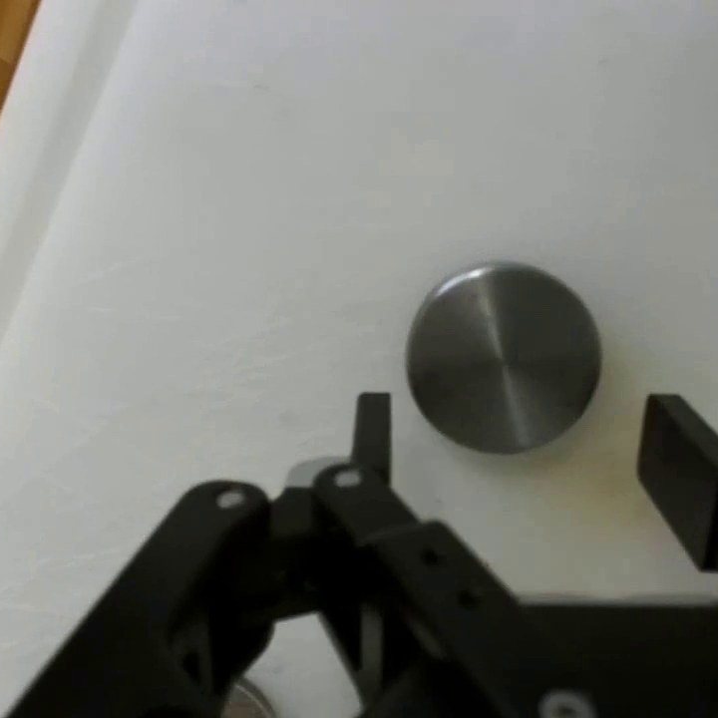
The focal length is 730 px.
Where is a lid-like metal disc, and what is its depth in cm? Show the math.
Pixel: (505, 359)
Endpoints: (406, 358), (601, 358)
Apparent span = 601 - 406 = 195 px
Actual span: about 4.4 cm
Depth = focal length * actual span / apparent span = 730 * 4.4 / 195 = 16.5 cm
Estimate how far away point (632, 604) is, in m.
0.10
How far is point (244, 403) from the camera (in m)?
0.19
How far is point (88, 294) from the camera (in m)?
0.19
